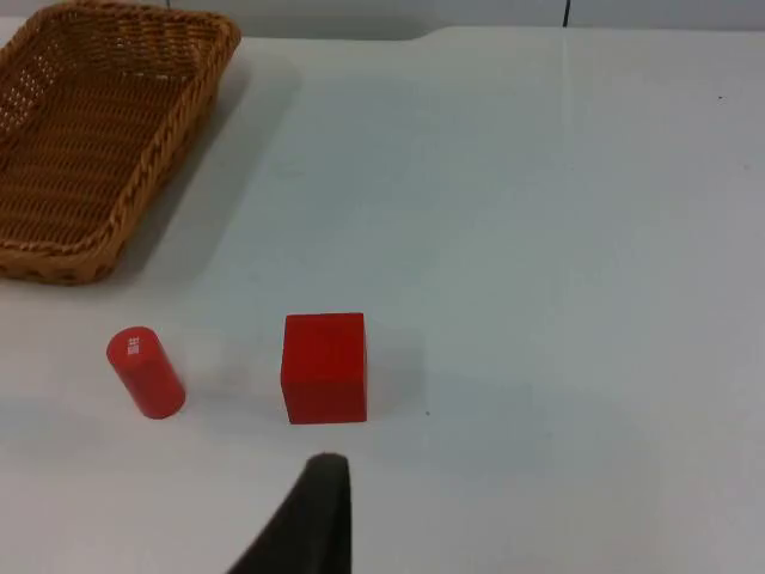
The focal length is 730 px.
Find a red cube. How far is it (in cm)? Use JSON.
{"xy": [324, 366], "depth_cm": 40.6}
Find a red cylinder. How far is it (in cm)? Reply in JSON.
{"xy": [146, 374], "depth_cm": 41.2}
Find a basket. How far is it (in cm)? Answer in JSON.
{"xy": [72, 257], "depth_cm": 48.1}
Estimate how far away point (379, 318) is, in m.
0.49
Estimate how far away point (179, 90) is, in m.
0.66
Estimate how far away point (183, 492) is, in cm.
41.7
